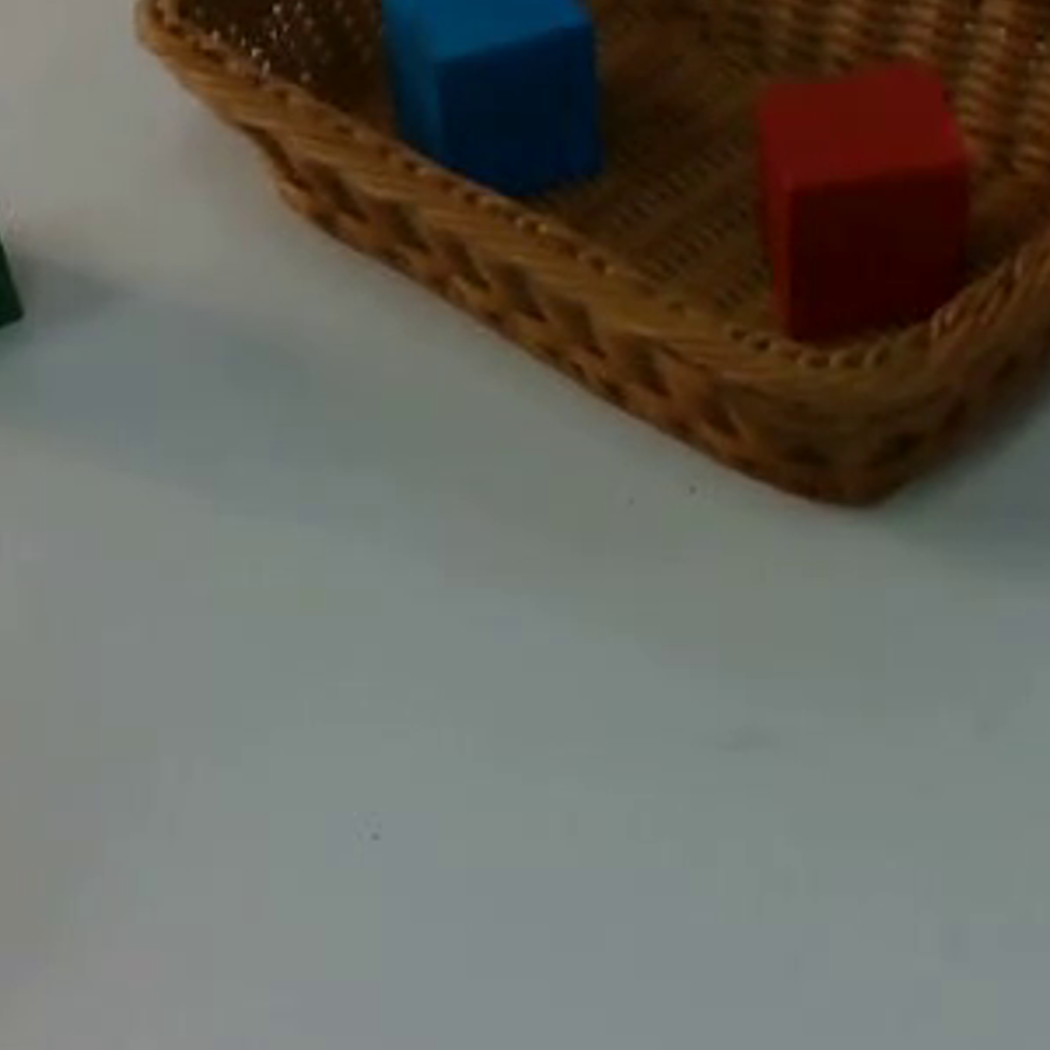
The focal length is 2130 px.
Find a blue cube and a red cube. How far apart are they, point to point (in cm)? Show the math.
Blue cube: at (491, 43), depth ≈ 60.5 cm
Red cube: at (866, 159), depth ≈ 55.6 cm
Difference in the image plane ≈ 11.0 cm
Depth difference = 60.5 − 55.6 = 4.9 cm
Total distance = √(difference in the image plane² + depth difference²) = √(11.0² + 4.9²) = 12.0 cm
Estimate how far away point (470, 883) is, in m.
0.49
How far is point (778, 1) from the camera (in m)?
0.67
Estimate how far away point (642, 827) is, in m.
0.50
